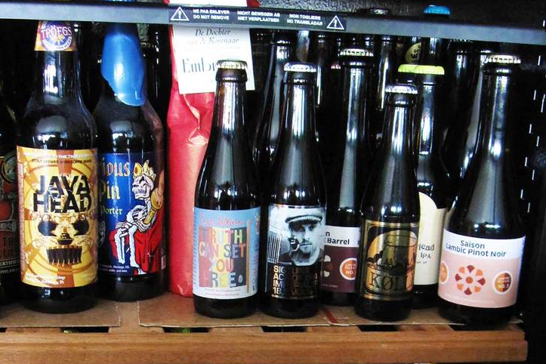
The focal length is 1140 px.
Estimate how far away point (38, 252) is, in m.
1.02
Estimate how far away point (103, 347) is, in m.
1.00
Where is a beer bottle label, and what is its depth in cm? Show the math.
Location: (57, 215)
Opposite edges: (55, 150), (60, 288)
Apparent size = √((60 - 55)² + (288 - 150)²) = 138 px
Physical size ≈ 12.2 cm
Depth = focal length · physical size / apparent size = 1140 · 12.2 / 138 = 100.8 cm
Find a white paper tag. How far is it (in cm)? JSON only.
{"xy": [205, 36], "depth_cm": 104.7}
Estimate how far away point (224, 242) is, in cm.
102.1
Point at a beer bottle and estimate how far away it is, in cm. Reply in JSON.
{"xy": [58, 176], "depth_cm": 99.9}
